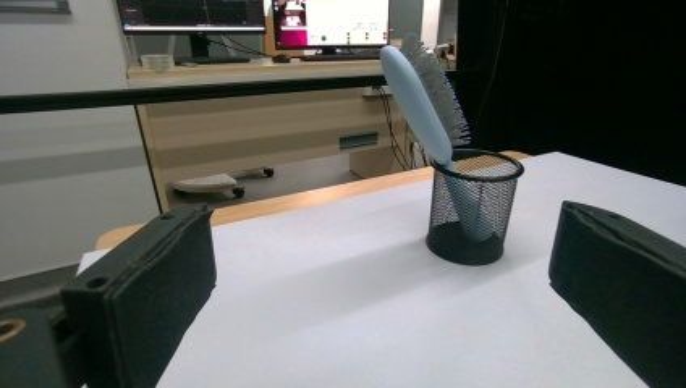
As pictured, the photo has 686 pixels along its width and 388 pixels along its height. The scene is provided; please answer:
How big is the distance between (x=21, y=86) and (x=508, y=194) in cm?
139.0

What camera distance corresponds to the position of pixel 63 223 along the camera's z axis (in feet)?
4.050

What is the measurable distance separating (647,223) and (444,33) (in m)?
5.226

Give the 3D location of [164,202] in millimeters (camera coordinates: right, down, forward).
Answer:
(-709, 34, 1381)

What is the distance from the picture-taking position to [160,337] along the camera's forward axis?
0.068 metres

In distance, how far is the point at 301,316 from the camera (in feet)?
0.965

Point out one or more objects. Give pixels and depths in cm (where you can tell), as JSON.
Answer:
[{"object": "light blue hairbrush", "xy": [424, 86], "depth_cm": 29.1}, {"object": "black mesh cup", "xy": [473, 204]}]

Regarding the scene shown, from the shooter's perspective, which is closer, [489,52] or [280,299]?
[280,299]

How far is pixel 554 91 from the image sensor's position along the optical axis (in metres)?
1.452

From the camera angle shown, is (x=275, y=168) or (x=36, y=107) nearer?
(x=36, y=107)

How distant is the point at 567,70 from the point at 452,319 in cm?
148.5

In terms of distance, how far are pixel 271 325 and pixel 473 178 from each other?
0.713ft

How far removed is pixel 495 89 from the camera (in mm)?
1479

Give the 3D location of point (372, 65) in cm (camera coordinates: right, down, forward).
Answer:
(13.2, -58.4, 158.8)

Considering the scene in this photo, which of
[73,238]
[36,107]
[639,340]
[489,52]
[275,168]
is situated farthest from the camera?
[275,168]

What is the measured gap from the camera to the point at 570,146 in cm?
143.3

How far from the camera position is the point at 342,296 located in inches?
12.46

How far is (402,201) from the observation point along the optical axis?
1.650ft
